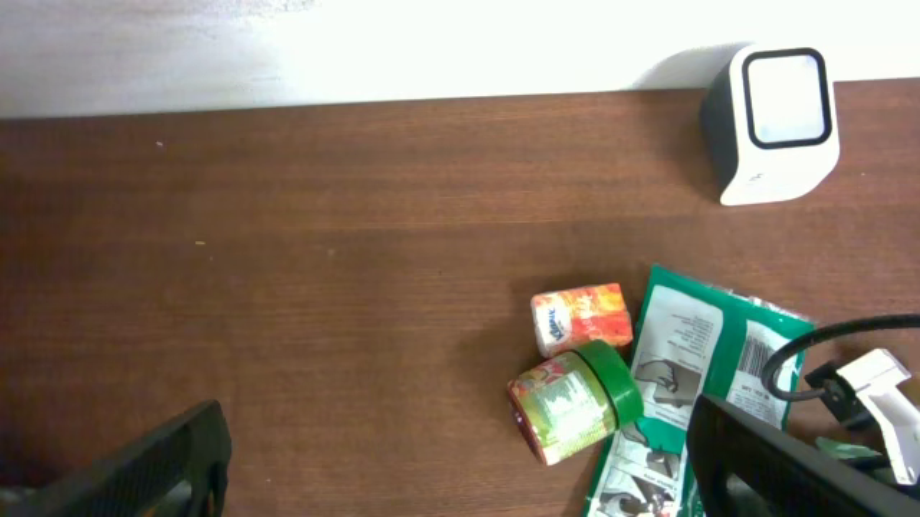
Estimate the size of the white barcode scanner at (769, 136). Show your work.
True size ≈ 14.1 cm
Edge pixels: (760, 46), (777, 201)
Size in the image = sqrt((777 - 760)^2 + (201 - 46)^2) = 156 px
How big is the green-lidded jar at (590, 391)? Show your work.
True size ≈ 8.6 cm
Edge pixels: (521, 427), (628, 372)
Size in the image = sqrt((628 - 521)^2 + (427 - 372)^2) = 120 px
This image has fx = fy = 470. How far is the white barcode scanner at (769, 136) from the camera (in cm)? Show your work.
Depth = focal length * true size / size in the image = 470 * 14.1 / 156 = 42.5 cm
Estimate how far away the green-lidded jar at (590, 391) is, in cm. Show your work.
Depth = focal length * true size / size in the image = 470 * 8.6 / 120 = 33.7 cm
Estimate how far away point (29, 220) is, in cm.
45.4
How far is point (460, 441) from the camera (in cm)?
38.1
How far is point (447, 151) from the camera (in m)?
0.475
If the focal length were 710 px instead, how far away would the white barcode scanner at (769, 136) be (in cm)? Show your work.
Depth = focal length * true size / size in the image = 710 * 14.1 / 156 = 64.2 cm
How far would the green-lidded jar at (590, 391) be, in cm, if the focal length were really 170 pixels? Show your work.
Depth = focal length * true size / size in the image = 170 * 8.6 / 120 = 12.2 cm
